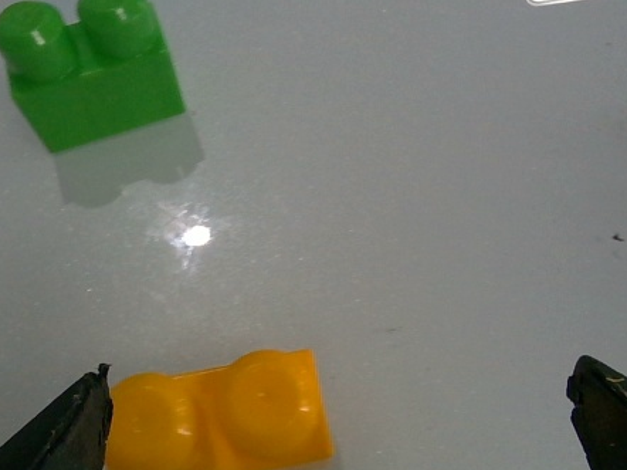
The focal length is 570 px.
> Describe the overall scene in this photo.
Two toy building blocks, one green and one orange, lie on a smooth, shiny grey surface. A bright spot of light reflects off the surface between them. Dark gripper fingers show at the lower left and lower right edges.
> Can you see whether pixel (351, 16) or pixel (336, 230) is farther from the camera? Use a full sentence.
Ranking pixel (351, 16) and pixel (336, 230) by depth, the farther comes out as pixel (351, 16).
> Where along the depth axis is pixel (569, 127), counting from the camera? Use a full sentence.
In camera coordinates, pixel (569, 127) has a depth of 260 mm.
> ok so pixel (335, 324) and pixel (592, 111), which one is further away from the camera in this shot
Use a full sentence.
Comparing how far pixel (335, 324) and pixel (592, 111) are from the camera, the farther is pixel (592, 111).
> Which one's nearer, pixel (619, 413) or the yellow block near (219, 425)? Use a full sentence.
Comparing pixel (619, 413) with the yellow block near (219, 425), the nearer to the camera is pixel (619, 413).
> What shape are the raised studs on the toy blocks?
The studs are round, like short cylinders.
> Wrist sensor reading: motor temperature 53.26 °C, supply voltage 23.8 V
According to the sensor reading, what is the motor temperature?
53.26 °C
